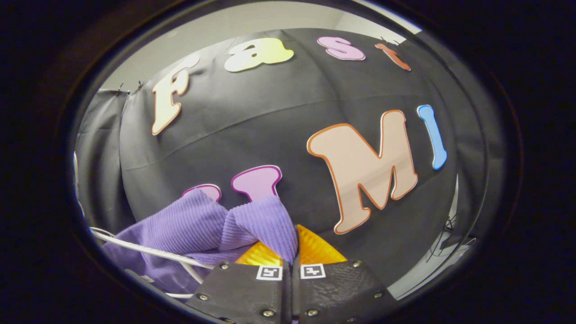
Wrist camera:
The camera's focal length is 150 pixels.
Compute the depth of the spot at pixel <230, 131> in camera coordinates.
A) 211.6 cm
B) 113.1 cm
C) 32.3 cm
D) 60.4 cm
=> C
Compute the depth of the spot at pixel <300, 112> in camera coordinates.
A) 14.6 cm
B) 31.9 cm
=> B
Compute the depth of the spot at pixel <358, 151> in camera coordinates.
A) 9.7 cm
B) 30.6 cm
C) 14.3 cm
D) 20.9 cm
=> B
